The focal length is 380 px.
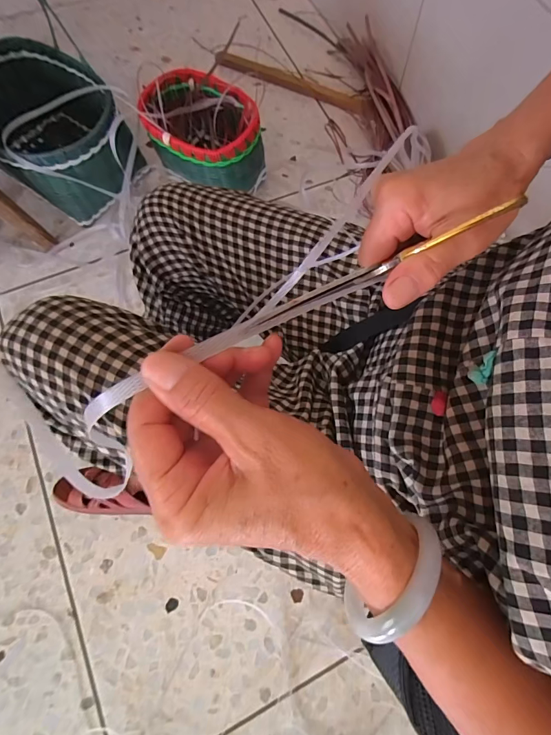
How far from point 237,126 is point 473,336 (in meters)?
0.870

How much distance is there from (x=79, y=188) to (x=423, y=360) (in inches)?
33.50

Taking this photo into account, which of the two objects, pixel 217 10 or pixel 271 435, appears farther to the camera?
pixel 217 10

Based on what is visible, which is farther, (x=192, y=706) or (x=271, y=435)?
(x=192, y=706)

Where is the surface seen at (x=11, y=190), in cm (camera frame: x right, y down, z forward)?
(-61.0, -42.8, 96.2)

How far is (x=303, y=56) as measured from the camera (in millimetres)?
1099

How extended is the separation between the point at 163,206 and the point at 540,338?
1.380ft

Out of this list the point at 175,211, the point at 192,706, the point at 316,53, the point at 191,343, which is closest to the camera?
the point at 191,343

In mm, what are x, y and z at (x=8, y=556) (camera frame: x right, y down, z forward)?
(-444, 316, 740)

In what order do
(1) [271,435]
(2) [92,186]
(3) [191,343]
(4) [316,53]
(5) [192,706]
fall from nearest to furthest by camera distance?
(1) [271,435]
(3) [191,343]
(5) [192,706]
(2) [92,186]
(4) [316,53]

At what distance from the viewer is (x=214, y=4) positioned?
1.180m

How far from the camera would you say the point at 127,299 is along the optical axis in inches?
34.16

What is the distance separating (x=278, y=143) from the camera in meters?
0.973

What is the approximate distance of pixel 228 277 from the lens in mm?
457

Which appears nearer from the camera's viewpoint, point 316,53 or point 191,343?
point 191,343

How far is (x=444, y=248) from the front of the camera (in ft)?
0.613

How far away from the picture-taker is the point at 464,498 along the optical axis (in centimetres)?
22.9

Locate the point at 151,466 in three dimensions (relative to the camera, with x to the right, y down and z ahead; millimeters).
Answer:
(-48, 39, 165)

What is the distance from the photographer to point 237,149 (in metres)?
0.764

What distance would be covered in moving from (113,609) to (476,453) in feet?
2.355

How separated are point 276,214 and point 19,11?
1403 millimetres

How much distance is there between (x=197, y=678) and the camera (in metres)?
0.676

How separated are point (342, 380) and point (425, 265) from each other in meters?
0.171
